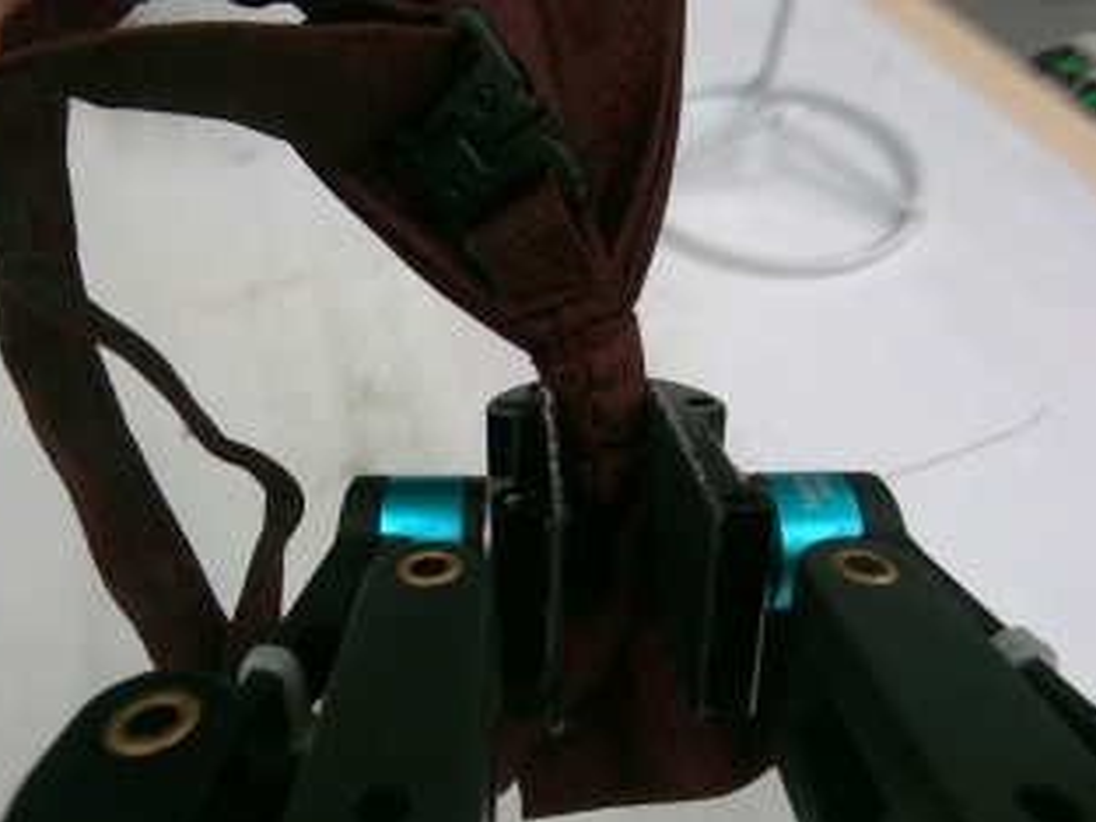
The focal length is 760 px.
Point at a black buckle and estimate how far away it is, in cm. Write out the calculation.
Pixel: (488, 134)
Endpoints: (418, 164), (530, 98)
Size in the image = √((530 - 418)² + (164 - 98)²) = 130 px
True size ≈ 1.6 cm
Depth = focal length × true size / size in the image = 760 × 1.6 / 130 = 9.4 cm
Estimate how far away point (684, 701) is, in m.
0.10
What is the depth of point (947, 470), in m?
0.24
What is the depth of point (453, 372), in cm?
27.0
